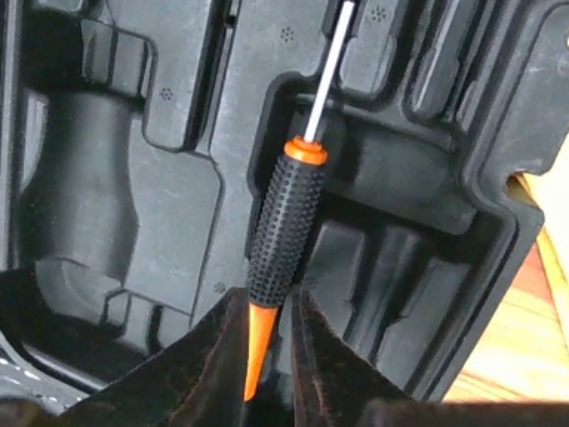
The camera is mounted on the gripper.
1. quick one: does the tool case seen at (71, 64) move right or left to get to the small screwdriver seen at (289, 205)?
right
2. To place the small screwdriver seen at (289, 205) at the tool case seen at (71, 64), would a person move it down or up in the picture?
up
